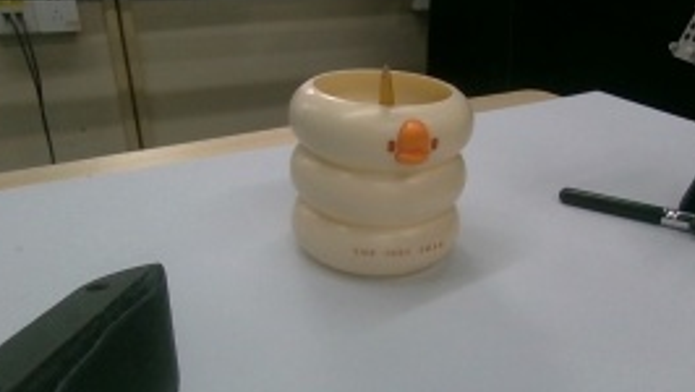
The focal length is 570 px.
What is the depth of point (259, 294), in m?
0.307
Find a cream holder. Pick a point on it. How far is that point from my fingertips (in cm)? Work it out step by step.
Where the fingertips would meet: pixel (439, 283), depth ≈ 11.4 cm
Cream holder: pixel (374, 163), depth ≈ 28.5 cm
Forward = object depth − fingertip depth = 28.5 − 11.4 = 17.1 cm
Right of the fingertips ≈ -1.8 cm
Down from the fingertips ≈ -4.9 cm
Straight-line distance = √(forward² + right² + down²) = √(17.1² + (-1.8)² + (-4.9)²) = 17.9 cm
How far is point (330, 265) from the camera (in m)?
0.322
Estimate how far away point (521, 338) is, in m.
0.287
